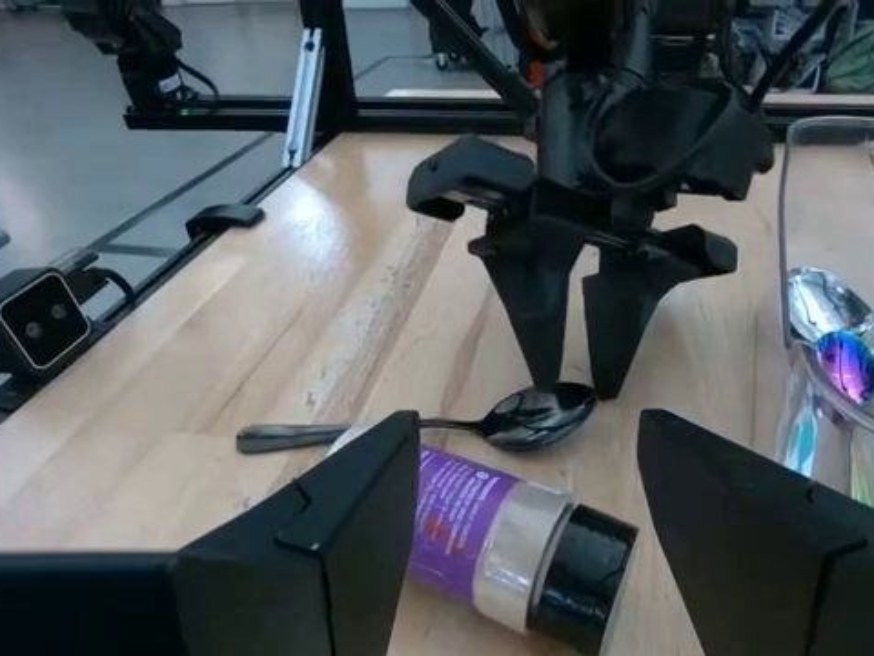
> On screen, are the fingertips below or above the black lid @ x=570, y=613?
Above.
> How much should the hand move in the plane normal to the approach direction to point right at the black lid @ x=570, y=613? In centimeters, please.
right by 1.9 and down by 8.5
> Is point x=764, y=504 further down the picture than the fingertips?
Yes.
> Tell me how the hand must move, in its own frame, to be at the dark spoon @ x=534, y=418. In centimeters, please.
right by 1.8, down by 7.6 and forward by 14.2
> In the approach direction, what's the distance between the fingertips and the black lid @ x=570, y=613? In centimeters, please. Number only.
3.8
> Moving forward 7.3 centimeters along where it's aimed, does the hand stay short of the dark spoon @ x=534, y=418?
Yes.
